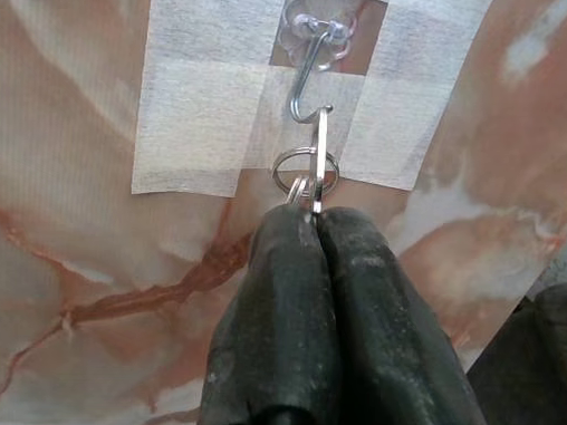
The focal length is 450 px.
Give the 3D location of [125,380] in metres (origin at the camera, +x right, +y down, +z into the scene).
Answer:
(-0.073, 0.078, 0.208)

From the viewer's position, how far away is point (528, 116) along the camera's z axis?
196 millimetres

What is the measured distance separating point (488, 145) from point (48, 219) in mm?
177

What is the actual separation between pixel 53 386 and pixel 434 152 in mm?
191

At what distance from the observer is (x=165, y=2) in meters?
0.119

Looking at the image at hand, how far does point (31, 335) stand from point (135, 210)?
0.229 ft

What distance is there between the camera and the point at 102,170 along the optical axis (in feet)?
0.464

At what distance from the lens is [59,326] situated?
17.5cm

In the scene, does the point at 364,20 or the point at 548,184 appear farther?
the point at 548,184

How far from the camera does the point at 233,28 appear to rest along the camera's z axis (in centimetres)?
12.9

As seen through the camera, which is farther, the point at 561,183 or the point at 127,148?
the point at 561,183

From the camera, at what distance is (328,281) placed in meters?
0.070

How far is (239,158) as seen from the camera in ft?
0.510

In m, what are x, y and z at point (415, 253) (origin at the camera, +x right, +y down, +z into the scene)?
(0.065, 0.020, 0.223)

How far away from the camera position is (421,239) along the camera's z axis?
0.717 ft

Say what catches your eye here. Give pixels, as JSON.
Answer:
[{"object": "key ring", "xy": [305, 171]}]

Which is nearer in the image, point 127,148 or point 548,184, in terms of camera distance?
point 127,148

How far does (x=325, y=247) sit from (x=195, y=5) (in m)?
0.082
